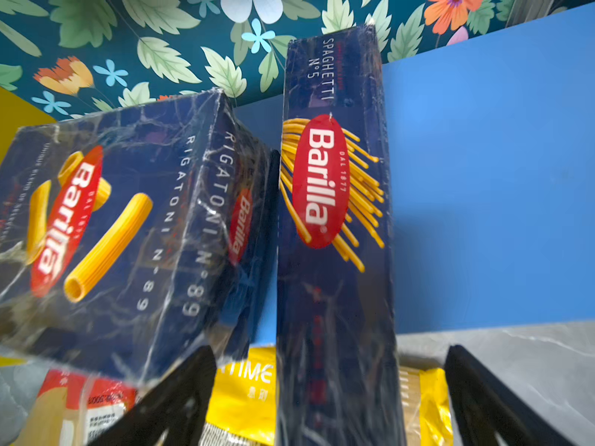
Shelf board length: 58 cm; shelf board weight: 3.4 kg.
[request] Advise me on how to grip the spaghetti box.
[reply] Grip its long sides gently.
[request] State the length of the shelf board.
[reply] The shelf board is 58 cm long.
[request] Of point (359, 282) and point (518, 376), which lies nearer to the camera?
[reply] Point (359, 282).
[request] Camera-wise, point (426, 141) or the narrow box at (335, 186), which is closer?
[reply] The narrow box at (335, 186).
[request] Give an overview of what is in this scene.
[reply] Two dark blue Barilla pasta boxes, one of spaghetti and one of rigatoni, are in front of the camera, with dark gripper fingers blurred at the bottom. Behind them are a plain blue surface and a floral-patterned backdrop, and some yellow and red packaging shows below.
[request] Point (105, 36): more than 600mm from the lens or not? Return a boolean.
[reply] False
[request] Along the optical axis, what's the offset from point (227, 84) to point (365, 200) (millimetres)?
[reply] -235mm.
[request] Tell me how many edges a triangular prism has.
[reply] Nine edges.
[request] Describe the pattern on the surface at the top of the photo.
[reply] It has colorful flowers and pale green leaves on a dark teal background.
